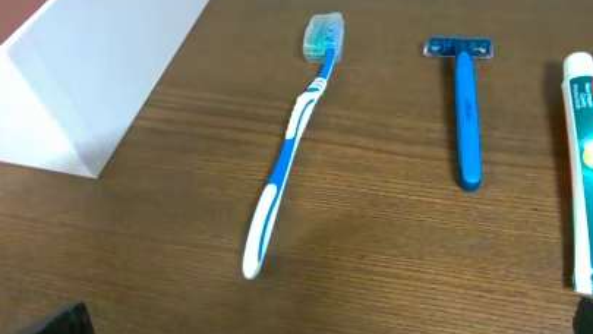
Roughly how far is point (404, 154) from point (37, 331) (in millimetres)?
211

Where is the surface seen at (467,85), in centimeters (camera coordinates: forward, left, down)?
(27.4, -10.1, -4.8)

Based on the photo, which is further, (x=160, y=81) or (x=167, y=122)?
(x=160, y=81)

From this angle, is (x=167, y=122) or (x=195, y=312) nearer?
(x=195, y=312)

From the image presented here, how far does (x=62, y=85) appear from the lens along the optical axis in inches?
9.22

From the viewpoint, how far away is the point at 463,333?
0.20 m

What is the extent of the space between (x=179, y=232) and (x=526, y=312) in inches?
6.66

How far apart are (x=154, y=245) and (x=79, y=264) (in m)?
0.04

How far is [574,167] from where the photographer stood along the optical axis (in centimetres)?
23.1

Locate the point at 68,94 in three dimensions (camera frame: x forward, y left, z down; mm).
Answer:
(239, 112, -36)

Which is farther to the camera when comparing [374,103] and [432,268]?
[374,103]

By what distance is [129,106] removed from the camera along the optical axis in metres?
0.29

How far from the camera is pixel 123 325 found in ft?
0.72

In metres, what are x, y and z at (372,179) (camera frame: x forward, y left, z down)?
(0.255, -0.041, 0.007)

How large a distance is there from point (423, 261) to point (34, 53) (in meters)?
0.20

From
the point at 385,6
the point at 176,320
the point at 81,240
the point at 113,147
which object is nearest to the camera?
the point at 176,320

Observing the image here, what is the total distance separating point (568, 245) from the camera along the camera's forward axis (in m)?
0.22

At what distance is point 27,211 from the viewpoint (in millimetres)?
265

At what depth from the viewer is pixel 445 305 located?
0.690 ft

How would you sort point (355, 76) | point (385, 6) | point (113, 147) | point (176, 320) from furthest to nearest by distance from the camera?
1. point (385, 6)
2. point (355, 76)
3. point (113, 147)
4. point (176, 320)

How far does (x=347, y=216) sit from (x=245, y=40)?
160mm

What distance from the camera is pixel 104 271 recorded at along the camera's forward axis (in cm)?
23.8
